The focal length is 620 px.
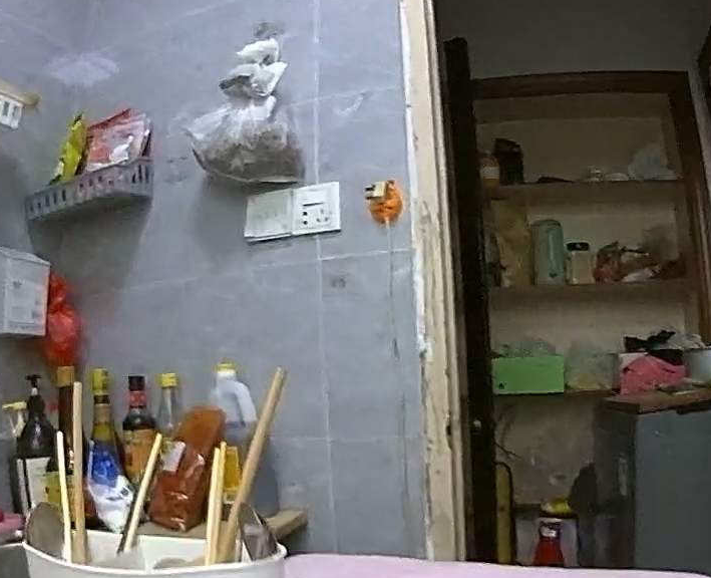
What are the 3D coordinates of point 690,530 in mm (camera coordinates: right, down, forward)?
(717, 487, 1102)

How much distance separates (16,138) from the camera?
1.106 m

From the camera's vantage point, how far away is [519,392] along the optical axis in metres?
2.021

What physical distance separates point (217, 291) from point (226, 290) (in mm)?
19

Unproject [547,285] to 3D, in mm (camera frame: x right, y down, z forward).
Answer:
(682, -28, 2154)

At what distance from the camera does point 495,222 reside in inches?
89.59

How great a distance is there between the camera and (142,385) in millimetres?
1061

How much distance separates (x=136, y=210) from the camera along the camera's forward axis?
3.830 feet

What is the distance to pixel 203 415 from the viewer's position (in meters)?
0.962

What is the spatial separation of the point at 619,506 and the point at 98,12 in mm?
1733

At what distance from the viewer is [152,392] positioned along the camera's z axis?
109.9cm

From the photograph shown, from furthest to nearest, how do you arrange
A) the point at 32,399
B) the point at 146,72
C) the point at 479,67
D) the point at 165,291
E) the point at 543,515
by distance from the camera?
the point at 479,67, the point at 543,515, the point at 146,72, the point at 165,291, the point at 32,399

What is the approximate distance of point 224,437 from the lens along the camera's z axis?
36.90 inches

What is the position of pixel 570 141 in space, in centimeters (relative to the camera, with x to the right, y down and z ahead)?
(81.2, -60.5, 227.7)

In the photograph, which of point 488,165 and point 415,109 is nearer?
point 415,109

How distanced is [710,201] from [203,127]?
1759 millimetres

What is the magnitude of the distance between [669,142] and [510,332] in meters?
0.975

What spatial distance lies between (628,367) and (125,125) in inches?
64.14

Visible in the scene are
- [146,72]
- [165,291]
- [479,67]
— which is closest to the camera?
[165,291]

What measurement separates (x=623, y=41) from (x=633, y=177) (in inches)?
21.73

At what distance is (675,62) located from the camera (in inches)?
80.01

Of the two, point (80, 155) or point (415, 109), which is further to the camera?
point (80, 155)
